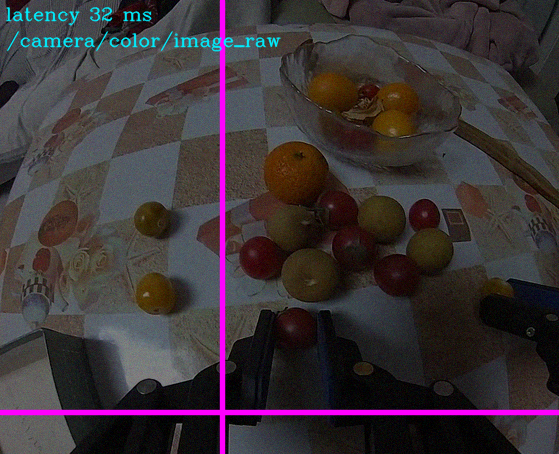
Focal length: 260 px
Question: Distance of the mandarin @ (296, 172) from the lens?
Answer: The depth is 134 mm.

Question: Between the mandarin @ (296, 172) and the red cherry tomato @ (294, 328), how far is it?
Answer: 77 mm or so.

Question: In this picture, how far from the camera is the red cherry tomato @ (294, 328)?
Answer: I'd estimate 107 mm.

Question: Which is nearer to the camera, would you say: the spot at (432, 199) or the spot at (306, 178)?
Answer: That's the spot at (306, 178).

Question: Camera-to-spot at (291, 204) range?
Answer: The depth is 135 mm.

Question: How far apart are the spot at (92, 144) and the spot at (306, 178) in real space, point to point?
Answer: Straight line: 214 mm.

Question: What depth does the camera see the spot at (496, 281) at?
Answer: Estimated at 109 mm.

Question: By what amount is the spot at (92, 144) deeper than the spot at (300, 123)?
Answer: My estimate is 41 mm.

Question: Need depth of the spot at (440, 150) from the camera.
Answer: I'd say 180 mm.

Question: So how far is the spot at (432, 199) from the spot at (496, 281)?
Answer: My estimate is 71 mm.

